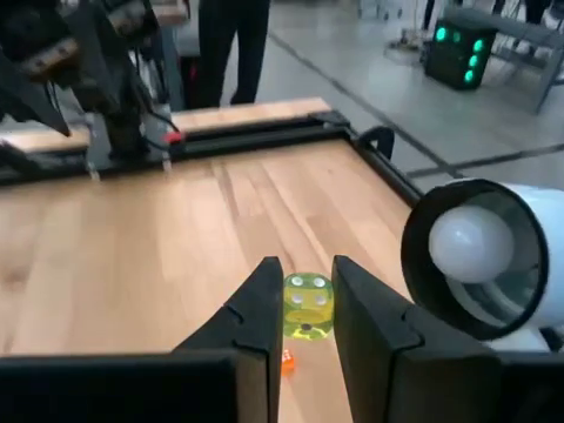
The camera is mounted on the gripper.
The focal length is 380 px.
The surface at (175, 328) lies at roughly 0.368 m from the camera.
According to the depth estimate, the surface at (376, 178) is 0.585 m from the camera.
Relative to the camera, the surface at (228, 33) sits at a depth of 1.999 m.
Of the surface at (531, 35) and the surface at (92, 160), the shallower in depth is the surface at (92, 160).
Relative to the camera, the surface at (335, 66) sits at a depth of 3.550 m.
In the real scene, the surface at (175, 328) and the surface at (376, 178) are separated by 0.367 m, point to point.
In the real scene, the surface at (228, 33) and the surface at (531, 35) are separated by 2.243 m, point to point.
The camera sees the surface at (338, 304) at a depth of 0.094 m.
